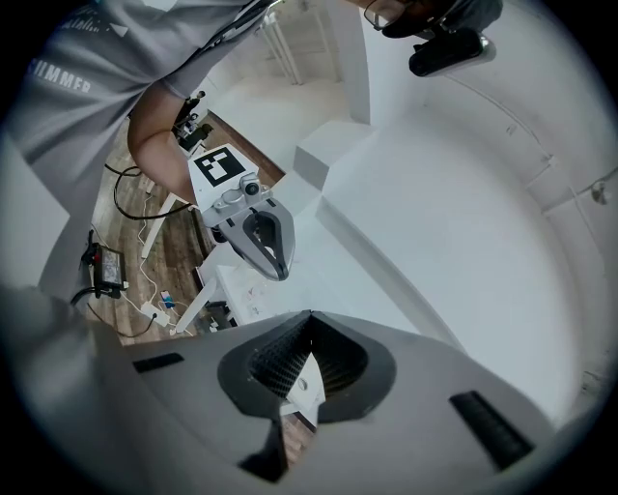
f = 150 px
Which is nearer in depth, pixel (x=431, y=267) or pixel (x=361, y=172)? -> Closer: pixel (x=431, y=267)
distance from camera to pixel (x=404, y=125)? -> Roughly 98.8 cm.
I'd like to know the distance between pixel (x=311, y=213) and pixel (x=251, y=301). -> Looks like 79.5 cm.
